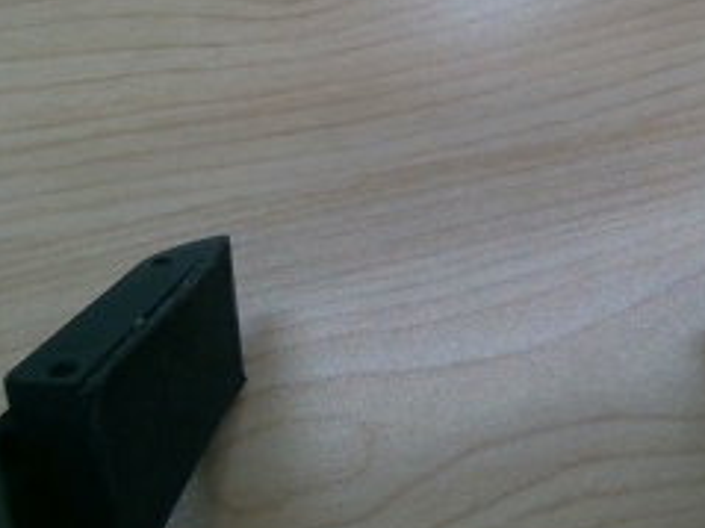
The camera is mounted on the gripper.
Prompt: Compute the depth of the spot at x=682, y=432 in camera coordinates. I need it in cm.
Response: ~9.2 cm

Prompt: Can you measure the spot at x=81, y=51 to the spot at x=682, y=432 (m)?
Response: ~0.136 m

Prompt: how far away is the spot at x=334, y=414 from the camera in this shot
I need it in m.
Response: ~0.101 m

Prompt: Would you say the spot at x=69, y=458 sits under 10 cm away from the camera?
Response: Yep

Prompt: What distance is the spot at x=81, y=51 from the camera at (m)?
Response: ~0.141 m

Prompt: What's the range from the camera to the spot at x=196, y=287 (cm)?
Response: ~8.0 cm

